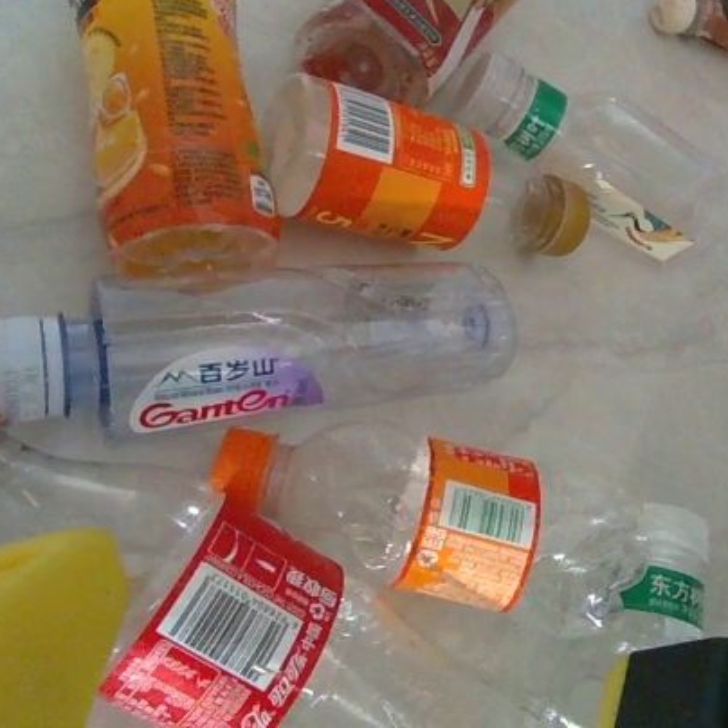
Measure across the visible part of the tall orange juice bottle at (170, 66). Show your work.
True size ≈ 5.3 cm
Endpoints: (89, 82), (237, 54)
Size in the image = √((237 − 89)² + (82 − 54)²) = 151 px
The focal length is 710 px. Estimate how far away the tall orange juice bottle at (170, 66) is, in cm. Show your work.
Depth = focal length × true size ÷ size in the image = 710 × 5.3 ÷ 151 = 24.9 cm
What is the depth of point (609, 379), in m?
0.378
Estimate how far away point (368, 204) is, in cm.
28.4
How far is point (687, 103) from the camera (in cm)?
52.0
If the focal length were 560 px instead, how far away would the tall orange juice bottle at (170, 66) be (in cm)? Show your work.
Depth = focal length × true size ÷ size in the image = 560 × 5.3 ÷ 151 = 19.7 cm
